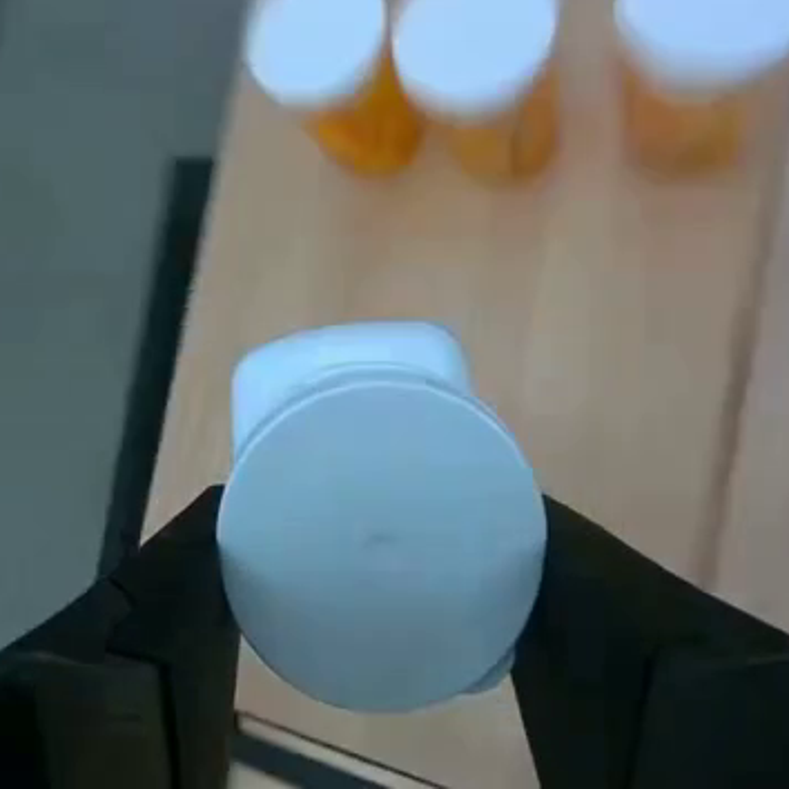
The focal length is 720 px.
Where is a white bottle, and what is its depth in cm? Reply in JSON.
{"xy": [380, 513], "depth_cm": 8.4}
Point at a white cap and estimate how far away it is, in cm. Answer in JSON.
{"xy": [473, 39], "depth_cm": 20.6}
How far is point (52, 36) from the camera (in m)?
1.58
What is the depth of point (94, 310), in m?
1.42
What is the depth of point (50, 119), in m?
1.55
